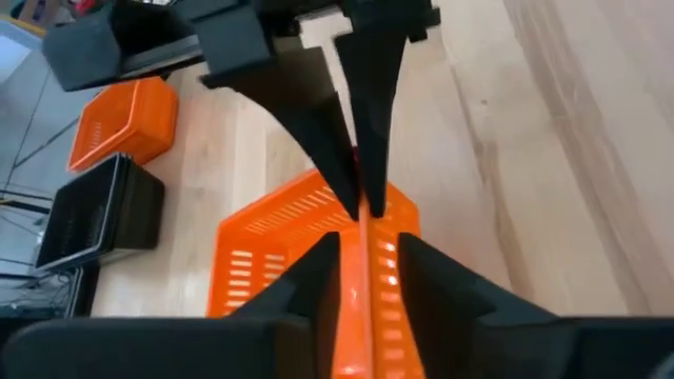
Is pixel (x=198, y=256) or pixel (x=461, y=53) the nearer one? Format: JSON Answer: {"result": "pixel (x=461, y=53)"}
Determine whether pixel (x=328, y=130) or pixel (x=524, y=200) is closer to the camera. Format: JSON Answer: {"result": "pixel (x=328, y=130)"}
Which one is farther, camera-wise: pixel (x=382, y=178) or pixel (x=112, y=286)? Format: JSON Answer: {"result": "pixel (x=112, y=286)"}
Is pixel (x=403, y=140) at less than 0.1 metres from the camera? Format: JSON Answer: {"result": false}
